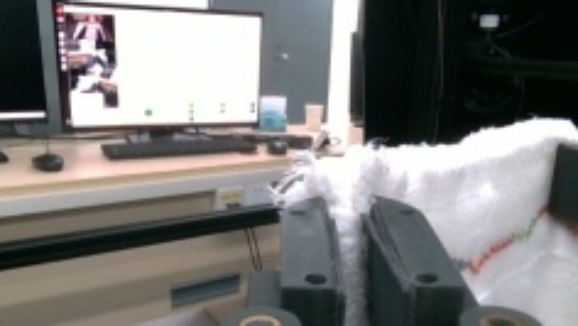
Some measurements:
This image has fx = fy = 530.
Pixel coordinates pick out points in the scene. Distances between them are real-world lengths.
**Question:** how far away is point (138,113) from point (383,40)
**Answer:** 2.5 feet

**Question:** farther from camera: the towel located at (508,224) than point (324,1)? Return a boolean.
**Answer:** false

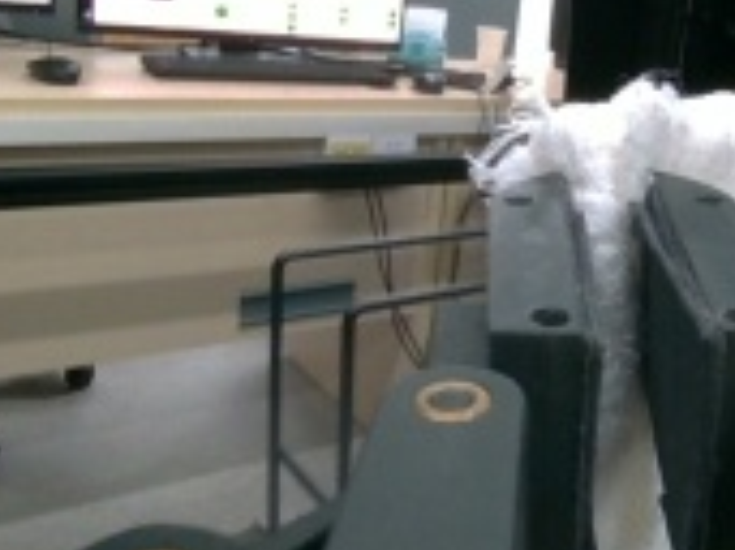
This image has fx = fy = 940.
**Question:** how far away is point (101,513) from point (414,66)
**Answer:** 3.3 feet

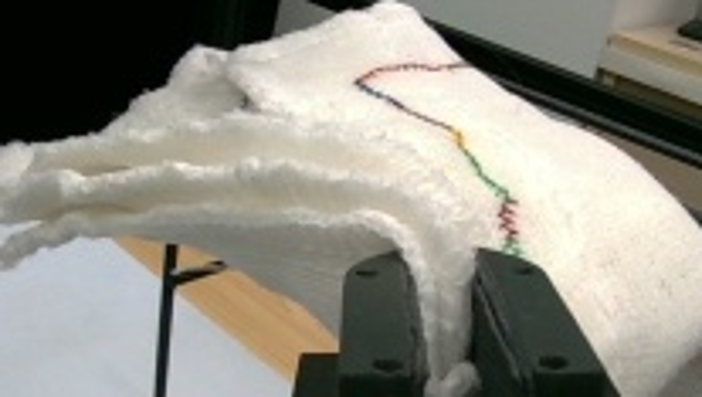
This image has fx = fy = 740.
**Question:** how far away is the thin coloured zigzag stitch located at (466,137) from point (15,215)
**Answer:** 0.3 feet

